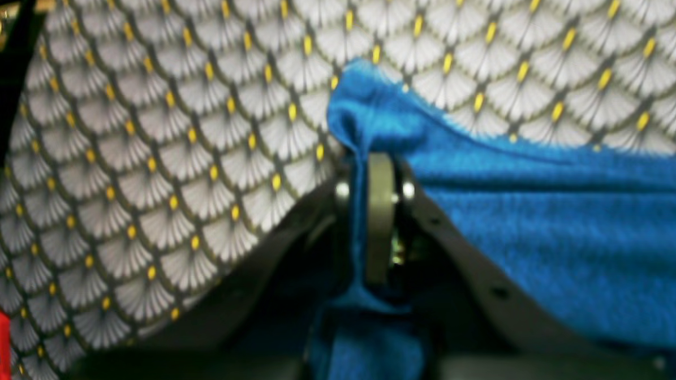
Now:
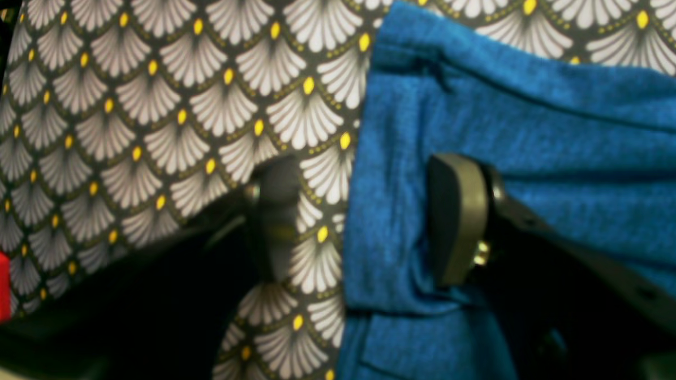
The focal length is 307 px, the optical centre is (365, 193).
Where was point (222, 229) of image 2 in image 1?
on the gripper
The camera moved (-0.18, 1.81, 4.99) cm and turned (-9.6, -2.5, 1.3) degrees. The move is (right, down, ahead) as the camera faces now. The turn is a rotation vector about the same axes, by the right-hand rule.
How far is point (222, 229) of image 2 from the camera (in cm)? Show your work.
In image 1: it moves with the camera, so can't triangulate
Estimated depth ≈ 7.7 cm
